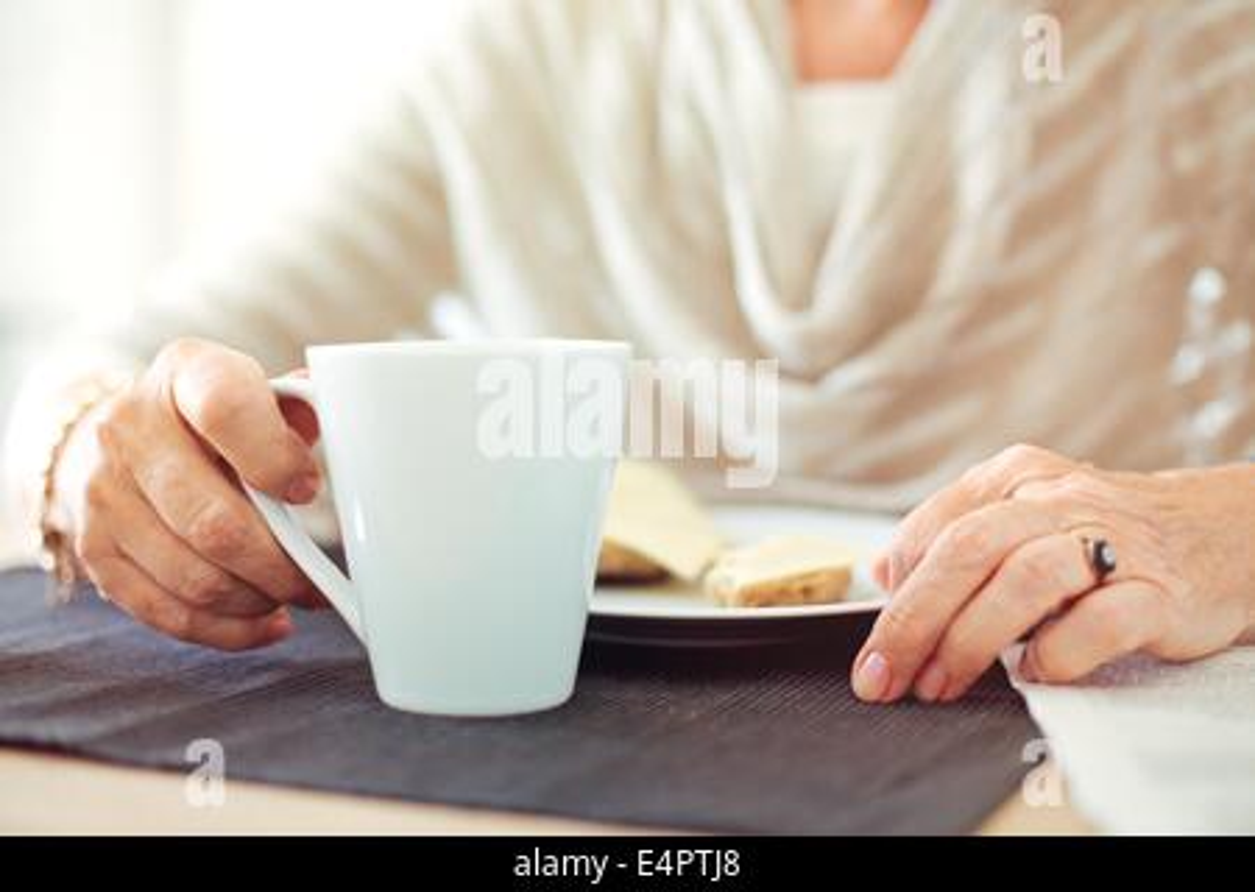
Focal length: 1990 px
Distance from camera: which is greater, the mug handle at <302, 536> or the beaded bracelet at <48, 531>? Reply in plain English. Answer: The beaded bracelet lies farther out.
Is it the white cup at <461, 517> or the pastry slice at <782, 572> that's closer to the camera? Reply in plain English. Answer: The white cup is in front.
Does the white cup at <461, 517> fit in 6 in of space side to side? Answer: Yes.
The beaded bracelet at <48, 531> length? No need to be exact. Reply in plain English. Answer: Approximately 3 in.
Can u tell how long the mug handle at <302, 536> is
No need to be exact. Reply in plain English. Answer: 3 in or so.
